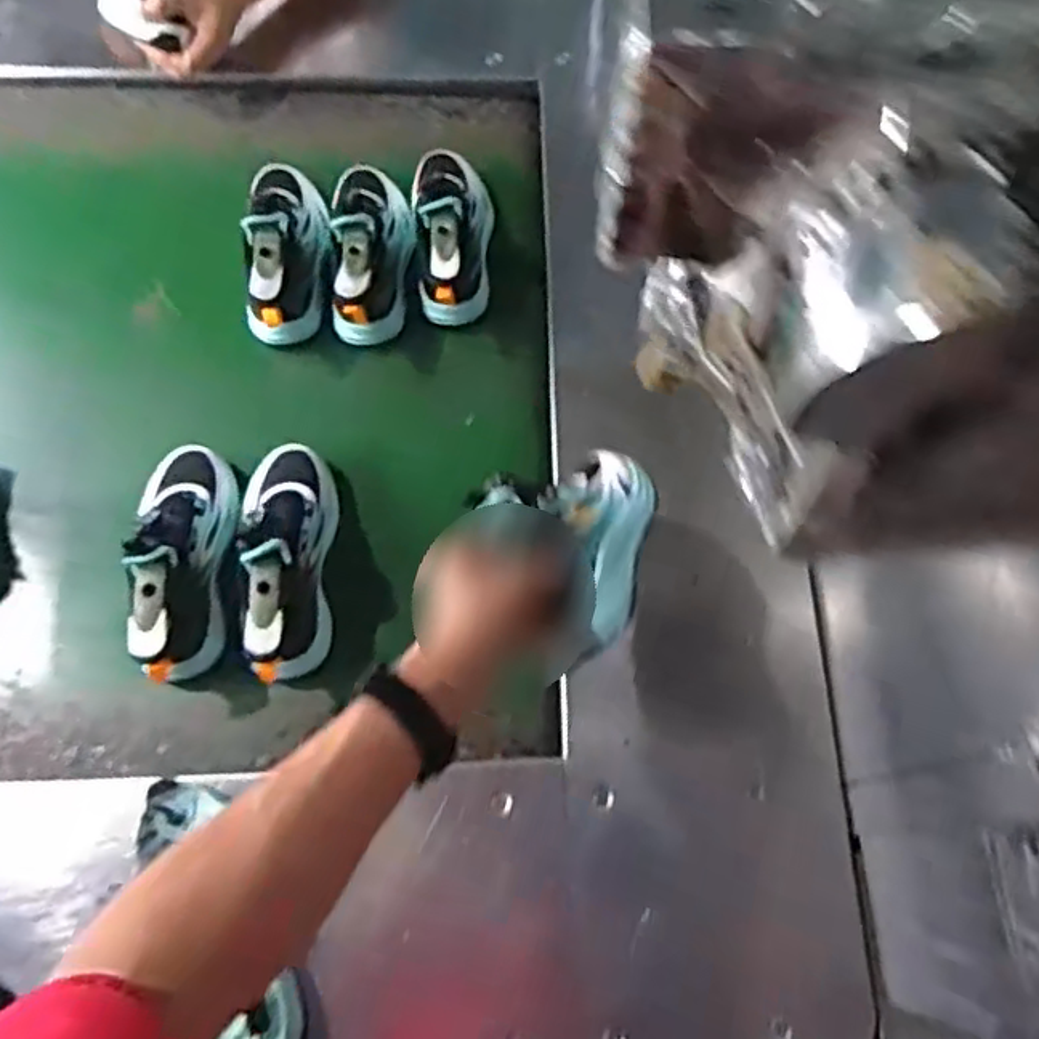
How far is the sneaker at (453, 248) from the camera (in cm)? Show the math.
Edges: (447, 149), (463, 327)
True size parallel to the image plane ≈ 19.2 cm
Apparent size = √((463 - 447)² + (327 - 149)²) = 179 px
Focal length ≈ 900 px
Distance = focal length · true size / apparent size = 900 · 19.2 / 179 = 96.5 cm
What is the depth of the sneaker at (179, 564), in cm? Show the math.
Edges: (189, 444), (166, 683)
True size parallel to the image plane ≈ 21.3 cm
Apparent size = √((189 - 166)² + (683 - 444)²) = 240 px
Distance = focal length · true size / apparent size = 900 · 21.3 / 240 = 79.9 cm
